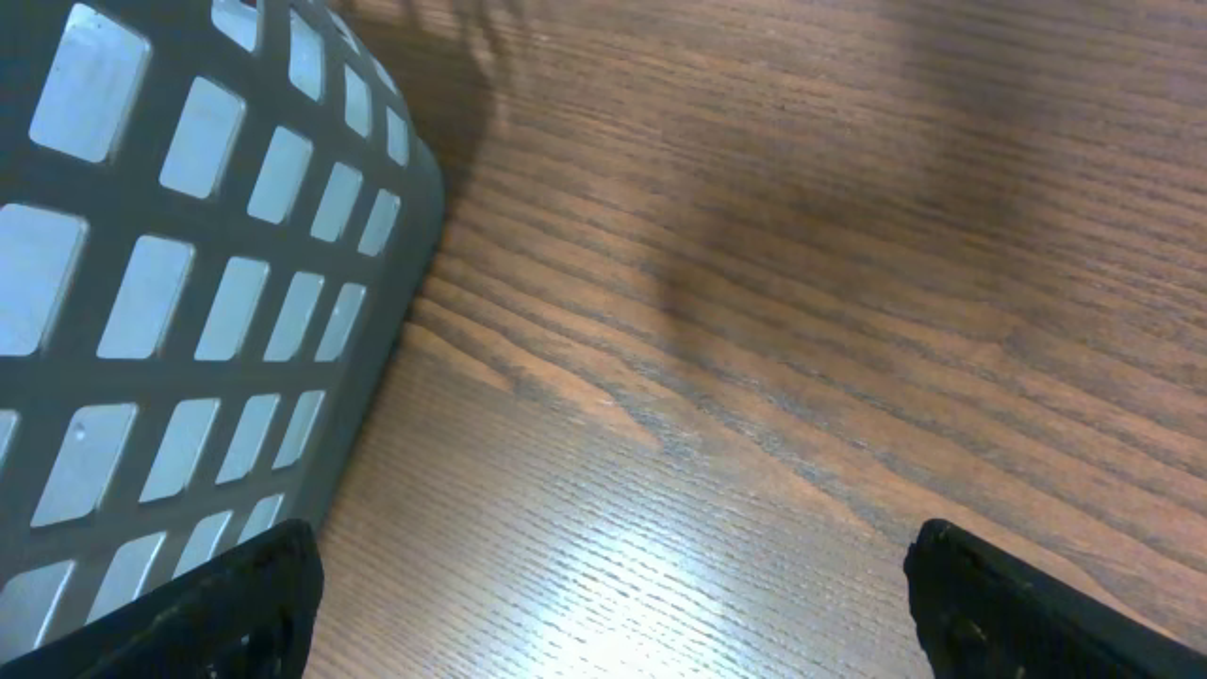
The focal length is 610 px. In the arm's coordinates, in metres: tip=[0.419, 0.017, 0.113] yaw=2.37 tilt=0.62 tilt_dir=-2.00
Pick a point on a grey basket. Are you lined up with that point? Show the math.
Grey basket: at (223, 198)
Going straight down, the gripper lands at: (681, 481)
Gap right in the picture ≈ -0.080 m
Gap up in the picture ≈ 0.065 m
Picture right, in the arm's axes = (cos(yaw), sin(yaw)) = (cos(2.37), sin(2.37)) = (-0.717, 0.697)
Picture up, in the arm's axes = (-sin(yaw), cos(yaw)) = (-0.697, -0.717)
Move = gap right × picture right + gap up × picture up = -0.080 × (-0.717, 0.697) + 0.065 × (-0.697, -0.717) = (0.012, -0.102) m
Target = tip + move = (0.419, 0.017) + (0.012, -0.102) = (0.431, -0.085) m
Length of the move = √(0.012² + (-0.102)²) = 0.103 m
Lined up (within 0.02 m)? 0.103 ≥ 0.02, so no
